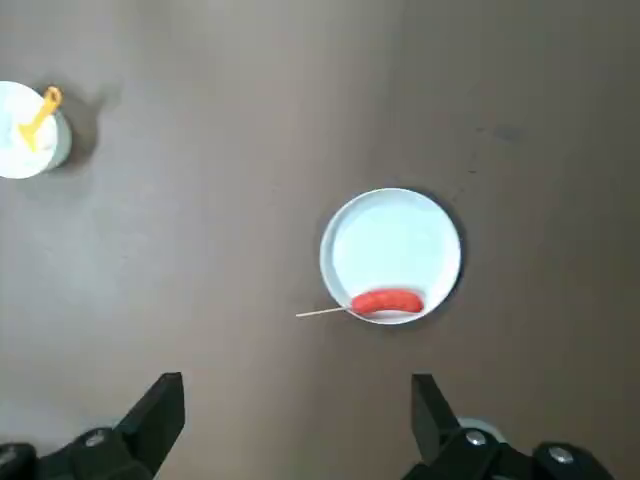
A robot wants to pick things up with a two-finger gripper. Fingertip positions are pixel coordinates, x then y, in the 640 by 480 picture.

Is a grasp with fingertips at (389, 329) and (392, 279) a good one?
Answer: Yes

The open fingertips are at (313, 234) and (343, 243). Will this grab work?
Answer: Yes

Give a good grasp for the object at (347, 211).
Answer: [[370, 279], [408, 327]]

